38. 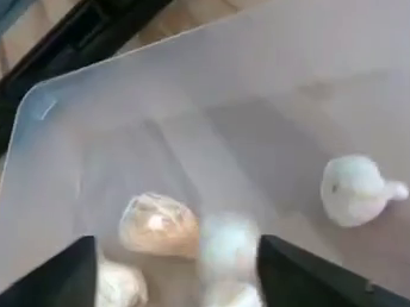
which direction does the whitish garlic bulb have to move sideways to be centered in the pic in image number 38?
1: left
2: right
1
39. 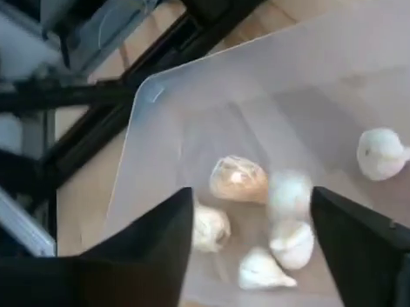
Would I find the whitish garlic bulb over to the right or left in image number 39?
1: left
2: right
2
